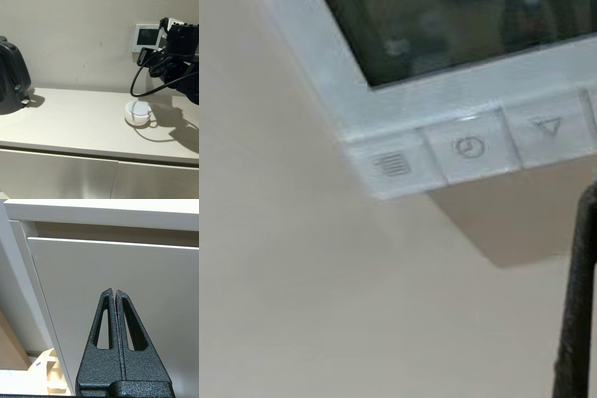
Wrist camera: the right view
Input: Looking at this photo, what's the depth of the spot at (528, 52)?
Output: The camera is 11.8 centimeters from the spot at (528, 52).
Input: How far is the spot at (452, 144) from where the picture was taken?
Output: Estimated at 13.3 centimeters.
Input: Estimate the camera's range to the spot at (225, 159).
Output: 16.7 centimeters from the camera.
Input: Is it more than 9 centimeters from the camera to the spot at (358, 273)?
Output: yes
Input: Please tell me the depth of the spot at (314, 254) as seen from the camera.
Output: 18.5 centimeters or so.
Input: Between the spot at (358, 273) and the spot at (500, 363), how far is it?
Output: Straight line: 5.4 centimeters.
